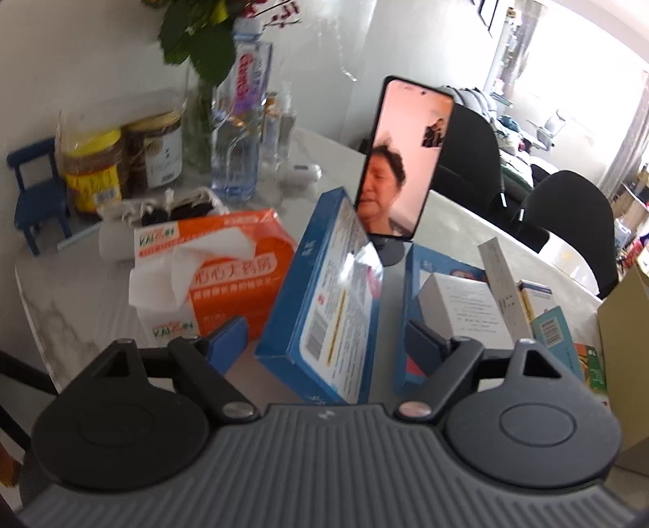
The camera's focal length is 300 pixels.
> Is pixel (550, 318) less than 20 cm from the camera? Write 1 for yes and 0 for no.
0
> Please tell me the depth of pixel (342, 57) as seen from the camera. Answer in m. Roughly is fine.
0.64 m.
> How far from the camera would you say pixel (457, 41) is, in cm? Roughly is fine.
132 cm.
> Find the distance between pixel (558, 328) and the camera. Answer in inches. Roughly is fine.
9 in.
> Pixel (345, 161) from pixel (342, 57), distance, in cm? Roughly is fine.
34 cm.
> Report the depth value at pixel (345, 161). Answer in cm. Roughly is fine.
53 cm.
